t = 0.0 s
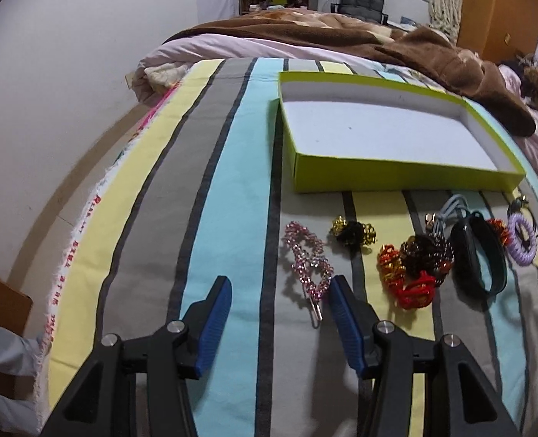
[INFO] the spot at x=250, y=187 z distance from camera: 166 mm.
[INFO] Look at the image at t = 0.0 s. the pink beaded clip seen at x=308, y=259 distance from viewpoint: 133 mm.
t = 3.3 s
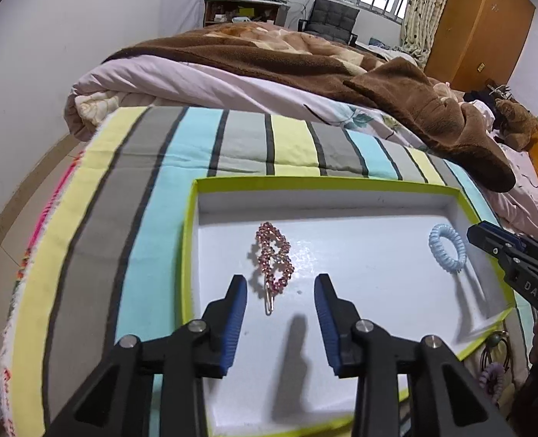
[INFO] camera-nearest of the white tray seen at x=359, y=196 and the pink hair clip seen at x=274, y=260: The pink hair clip.
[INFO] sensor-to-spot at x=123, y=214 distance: 157 mm.
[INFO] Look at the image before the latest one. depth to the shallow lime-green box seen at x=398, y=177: 149 mm.
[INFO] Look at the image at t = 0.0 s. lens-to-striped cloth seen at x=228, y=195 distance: 162 mm.
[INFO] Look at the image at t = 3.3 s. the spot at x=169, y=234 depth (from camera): 154 mm.
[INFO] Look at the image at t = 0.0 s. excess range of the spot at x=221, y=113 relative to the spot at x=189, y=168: 47 mm.
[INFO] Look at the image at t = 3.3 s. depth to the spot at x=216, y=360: 66 mm.
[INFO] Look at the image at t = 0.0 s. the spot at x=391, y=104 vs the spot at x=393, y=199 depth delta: 82 mm.
